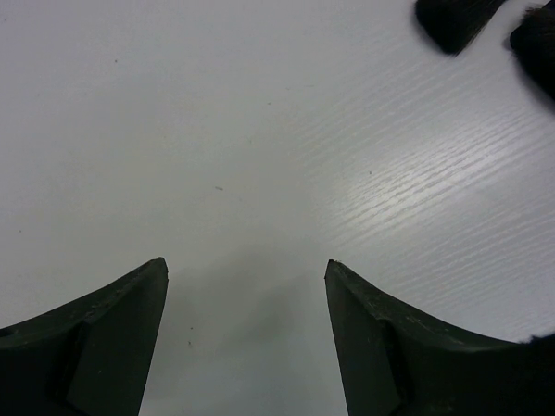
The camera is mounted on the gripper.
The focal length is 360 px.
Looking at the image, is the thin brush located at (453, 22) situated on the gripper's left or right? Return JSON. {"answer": "right"}
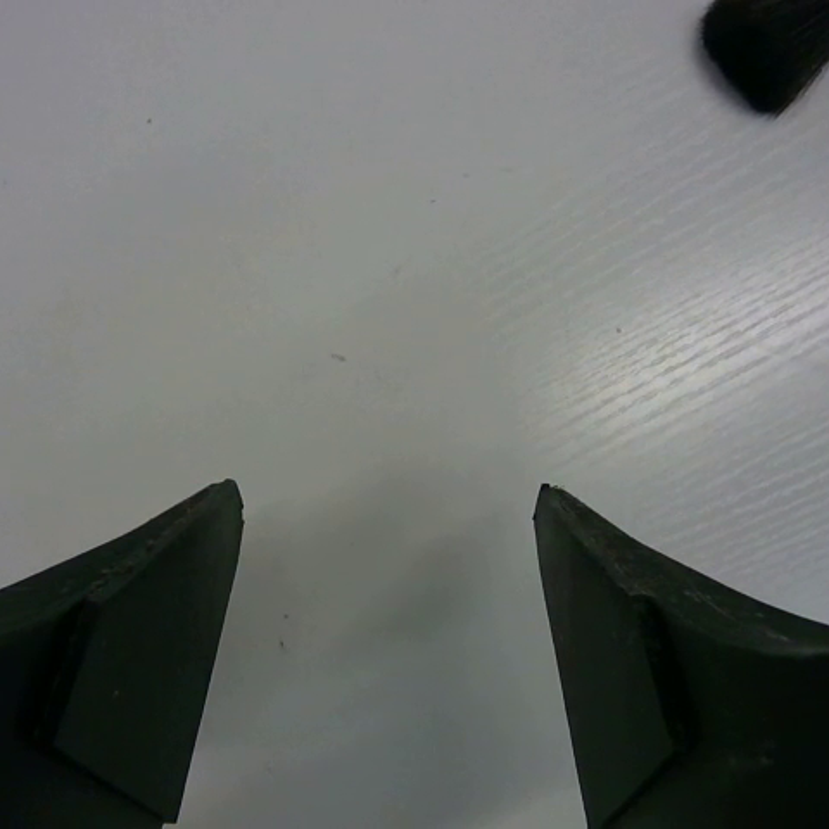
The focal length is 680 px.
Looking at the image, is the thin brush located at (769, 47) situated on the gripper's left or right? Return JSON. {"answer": "right"}
